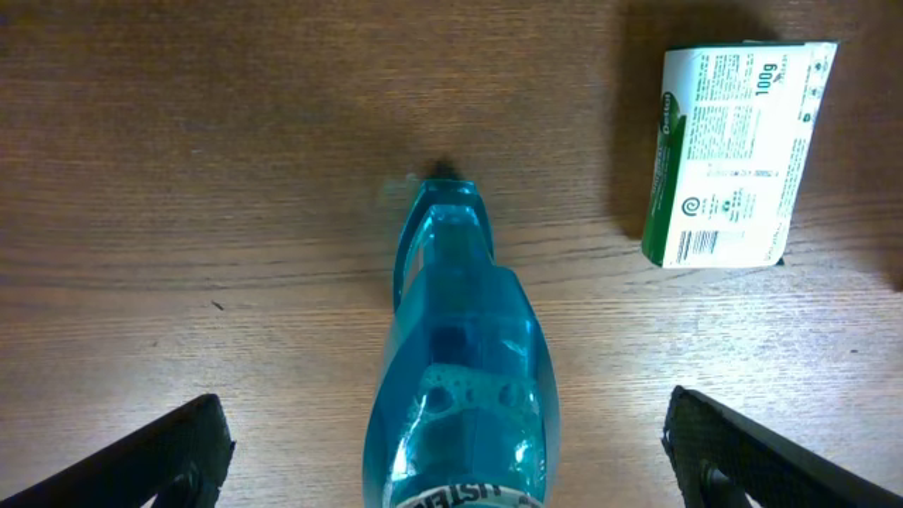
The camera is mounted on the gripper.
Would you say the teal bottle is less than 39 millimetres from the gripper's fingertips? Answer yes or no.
yes
